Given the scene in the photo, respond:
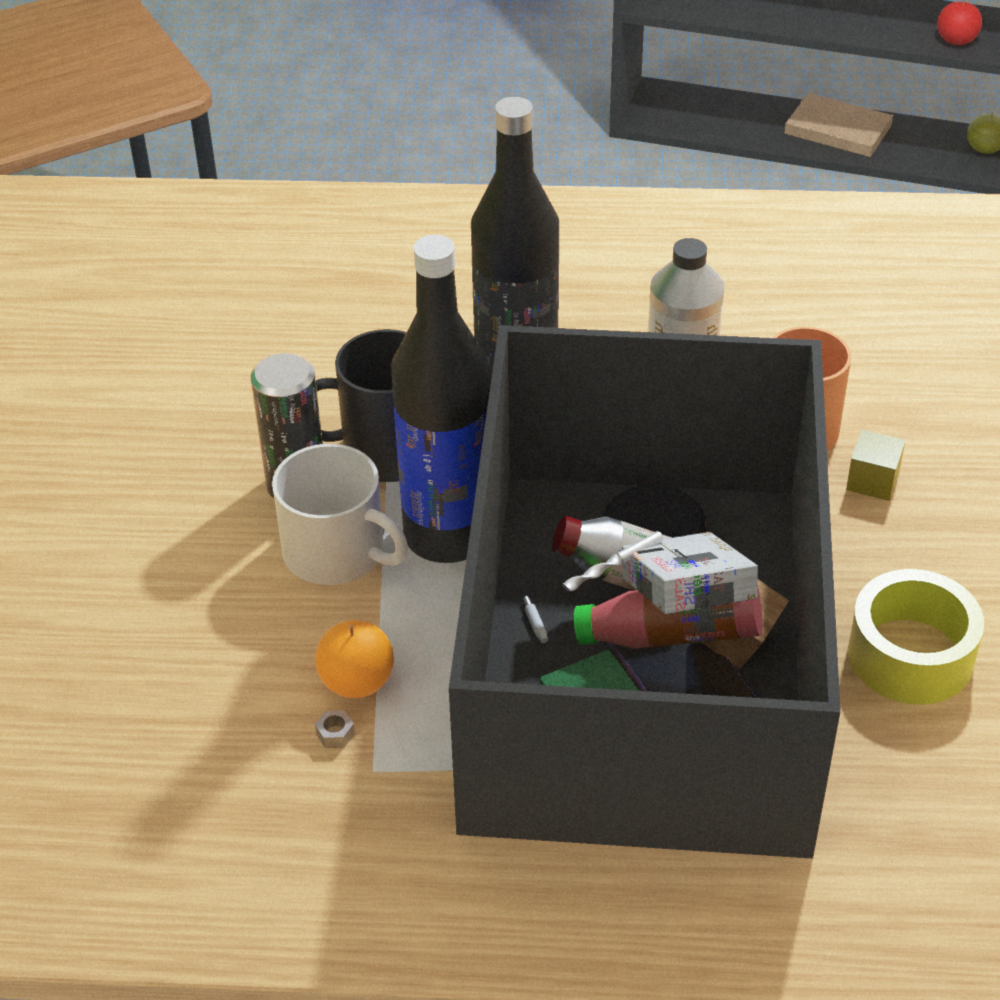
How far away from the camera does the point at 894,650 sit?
1.413 m

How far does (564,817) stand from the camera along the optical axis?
132.9 cm

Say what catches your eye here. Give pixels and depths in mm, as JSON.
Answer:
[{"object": "block", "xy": [875, 465], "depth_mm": 1572}]

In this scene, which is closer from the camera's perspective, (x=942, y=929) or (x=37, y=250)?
(x=942, y=929)

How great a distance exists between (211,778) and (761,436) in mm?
535

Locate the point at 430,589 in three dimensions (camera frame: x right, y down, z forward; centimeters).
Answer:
(-5.7, 7.4, 152.7)

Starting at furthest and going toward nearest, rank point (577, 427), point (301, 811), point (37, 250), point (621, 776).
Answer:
1. point (37, 250)
2. point (577, 427)
3. point (301, 811)
4. point (621, 776)

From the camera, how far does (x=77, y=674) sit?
1.469 meters

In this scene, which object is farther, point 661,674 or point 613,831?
point 661,674

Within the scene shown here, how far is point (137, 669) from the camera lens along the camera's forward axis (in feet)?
4.829

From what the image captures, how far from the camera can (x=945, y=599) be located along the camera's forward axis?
146.4 centimetres

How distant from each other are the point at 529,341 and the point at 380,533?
203 millimetres

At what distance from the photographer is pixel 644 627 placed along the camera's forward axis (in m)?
1.395

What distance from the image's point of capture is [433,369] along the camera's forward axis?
1408 millimetres

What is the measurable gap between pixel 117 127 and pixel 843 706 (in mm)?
1740

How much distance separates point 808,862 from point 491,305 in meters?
0.554

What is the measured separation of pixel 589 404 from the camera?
1.545m

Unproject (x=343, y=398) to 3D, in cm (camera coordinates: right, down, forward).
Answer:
(-13.3, -8.6, 157.3)
